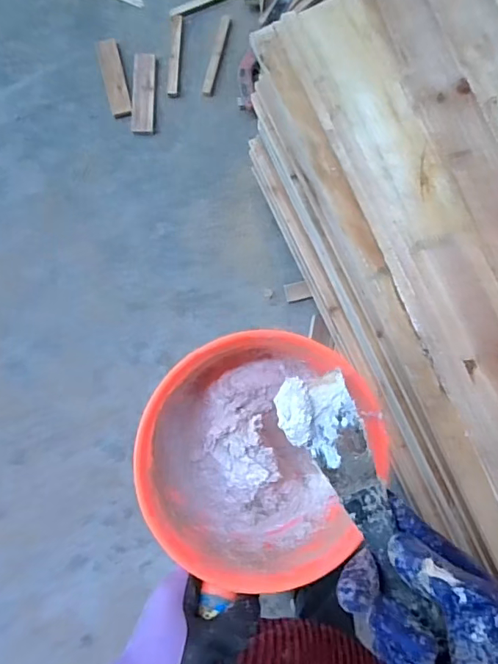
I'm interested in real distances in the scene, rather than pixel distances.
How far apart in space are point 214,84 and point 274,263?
45.6cm

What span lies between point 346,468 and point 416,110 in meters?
0.463

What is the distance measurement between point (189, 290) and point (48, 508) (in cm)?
58.0

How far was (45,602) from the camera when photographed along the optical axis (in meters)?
1.047

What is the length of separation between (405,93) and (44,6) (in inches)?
42.69

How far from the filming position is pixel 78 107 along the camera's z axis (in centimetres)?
116.1

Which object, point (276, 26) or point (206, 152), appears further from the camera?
point (206, 152)

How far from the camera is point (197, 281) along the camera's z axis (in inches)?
43.57

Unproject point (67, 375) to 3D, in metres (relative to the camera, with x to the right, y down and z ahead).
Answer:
(-0.413, 0.100, 1.093)

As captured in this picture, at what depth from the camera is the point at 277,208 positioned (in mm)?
966

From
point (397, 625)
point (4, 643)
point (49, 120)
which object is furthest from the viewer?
point (49, 120)

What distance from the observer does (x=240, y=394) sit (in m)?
0.419

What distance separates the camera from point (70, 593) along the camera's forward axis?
1.045 meters

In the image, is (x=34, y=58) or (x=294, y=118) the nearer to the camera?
(x=294, y=118)

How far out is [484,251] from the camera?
0.567 meters

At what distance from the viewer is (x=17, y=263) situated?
3.703ft

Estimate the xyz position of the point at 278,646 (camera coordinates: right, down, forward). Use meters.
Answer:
(0.034, 0.357, 0.545)

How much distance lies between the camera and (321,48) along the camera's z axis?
593 millimetres

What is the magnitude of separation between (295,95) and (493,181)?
0.850 feet

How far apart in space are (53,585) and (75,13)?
1359mm

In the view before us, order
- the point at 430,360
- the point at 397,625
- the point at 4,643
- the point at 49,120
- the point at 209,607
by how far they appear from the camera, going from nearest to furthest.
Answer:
the point at 397,625 < the point at 209,607 < the point at 430,360 < the point at 4,643 < the point at 49,120

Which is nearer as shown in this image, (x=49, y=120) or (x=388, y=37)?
(x=388, y=37)

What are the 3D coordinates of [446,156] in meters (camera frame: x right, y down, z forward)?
(0.239, -0.212, 0.578)
